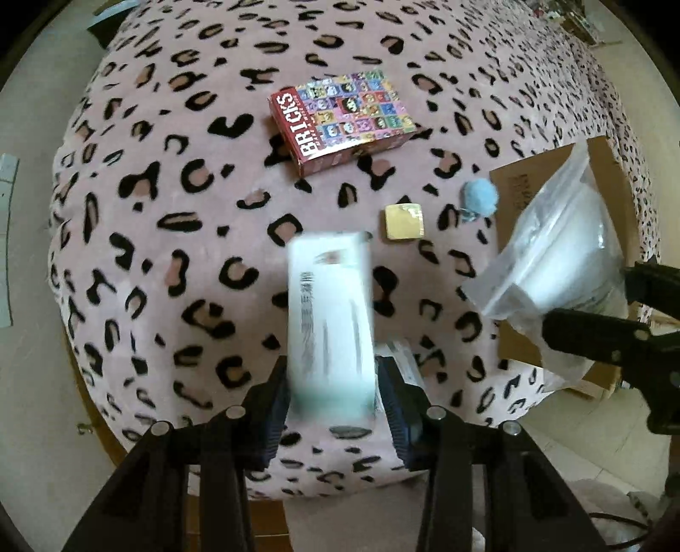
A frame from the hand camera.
From the camera's viewpoint, is the spot at x=241, y=265 closer in than the spot at x=314, y=157? True or false? False
From the camera's viewpoint, is the spot at x=347, y=262 closer in than the spot at x=516, y=102? True or false? True
From the camera's viewpoint, is the spot at x=175, y=435 closer in than the spot at x=258, y=218? True or false? True
Give the depth of the spot at x=417, y=190 relative to the camera. Approx. 25.6 centimeters
Find the distance between the spot at x=258, y=218 and the spot at x=314, y=157. Approx. 7.9 centimeters
What is the true 3D distance from the spot at x=175, y=435 to the spot at x=347, y=262? Approx. 9.3 centimeters
How far is the spot at x=241, y=265 away from the spot at x=516, y=102? Approx. 47.4 centimeters
